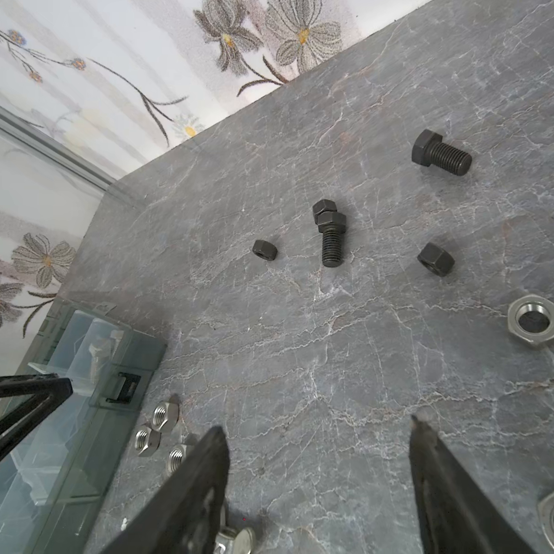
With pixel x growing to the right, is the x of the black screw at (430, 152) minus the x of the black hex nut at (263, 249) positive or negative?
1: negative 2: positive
2: positive
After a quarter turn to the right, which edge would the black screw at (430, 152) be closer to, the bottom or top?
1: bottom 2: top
1: bottom
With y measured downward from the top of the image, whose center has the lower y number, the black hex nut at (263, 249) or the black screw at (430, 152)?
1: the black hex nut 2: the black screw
2: the black screw
